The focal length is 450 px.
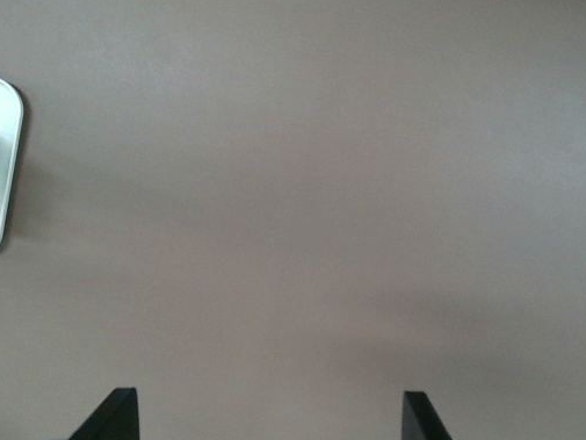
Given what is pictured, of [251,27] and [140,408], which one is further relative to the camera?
[140,408]

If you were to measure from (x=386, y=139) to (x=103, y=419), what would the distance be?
476mm

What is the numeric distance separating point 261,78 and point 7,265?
0.400 m

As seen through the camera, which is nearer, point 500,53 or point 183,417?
point 500,53

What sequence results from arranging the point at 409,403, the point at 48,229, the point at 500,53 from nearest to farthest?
the point at 409,403 < the point at 500,53 < the point at 48,229

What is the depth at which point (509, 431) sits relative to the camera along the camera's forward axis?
59.0 cm

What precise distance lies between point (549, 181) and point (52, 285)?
2.100ft

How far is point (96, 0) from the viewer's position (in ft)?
1.745

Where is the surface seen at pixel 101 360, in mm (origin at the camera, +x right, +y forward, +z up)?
(-254, 591, -186)

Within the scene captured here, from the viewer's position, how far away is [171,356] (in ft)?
1.931

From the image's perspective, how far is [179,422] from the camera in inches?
23.65

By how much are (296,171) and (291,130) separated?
49 mm

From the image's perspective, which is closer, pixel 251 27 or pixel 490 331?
pixel 251 27

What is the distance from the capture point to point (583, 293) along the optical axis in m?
0.563

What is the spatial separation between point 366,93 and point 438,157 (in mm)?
116

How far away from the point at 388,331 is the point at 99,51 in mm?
493

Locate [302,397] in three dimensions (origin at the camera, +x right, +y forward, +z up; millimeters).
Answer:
(13, 592, -238)

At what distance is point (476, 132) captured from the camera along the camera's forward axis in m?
0.540

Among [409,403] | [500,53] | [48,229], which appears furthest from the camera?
[48,229]

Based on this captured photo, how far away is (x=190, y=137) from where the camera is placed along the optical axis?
0.550 meters

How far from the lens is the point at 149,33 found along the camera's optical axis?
1.756 ft

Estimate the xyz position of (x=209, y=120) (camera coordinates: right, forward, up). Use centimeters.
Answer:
(-10.0, 54.7, 11.9)

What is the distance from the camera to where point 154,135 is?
1.807 feet
